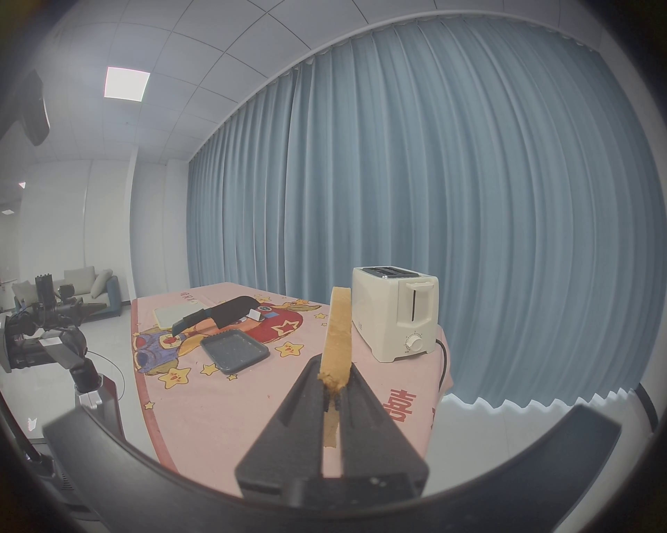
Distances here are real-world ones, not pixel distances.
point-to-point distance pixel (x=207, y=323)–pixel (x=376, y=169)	112.7cm
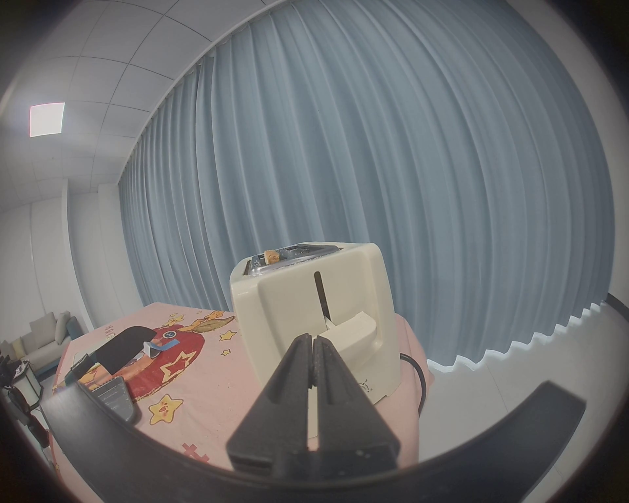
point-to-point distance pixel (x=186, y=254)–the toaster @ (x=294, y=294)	157.0cm
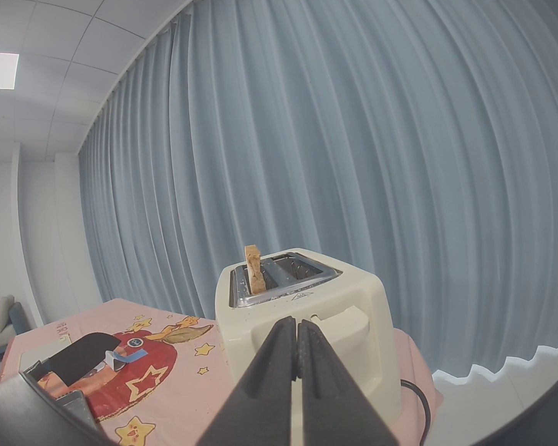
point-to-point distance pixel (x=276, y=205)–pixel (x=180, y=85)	109.7cm
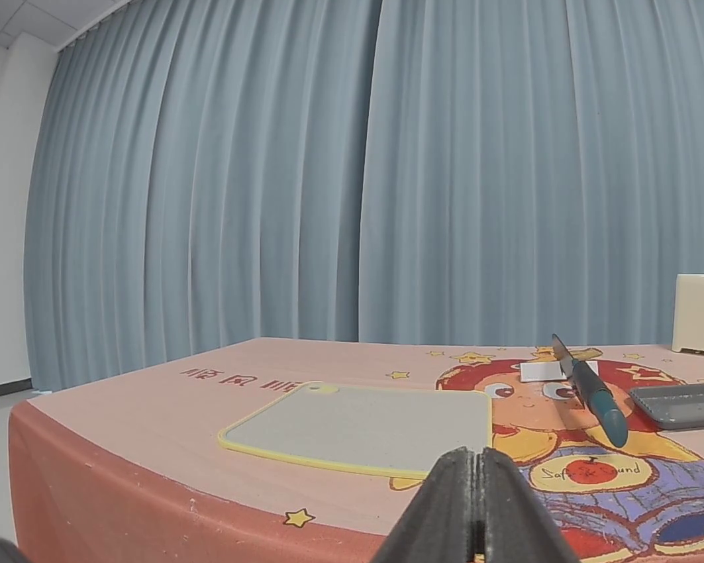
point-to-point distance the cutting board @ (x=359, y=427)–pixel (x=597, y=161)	119.4cm
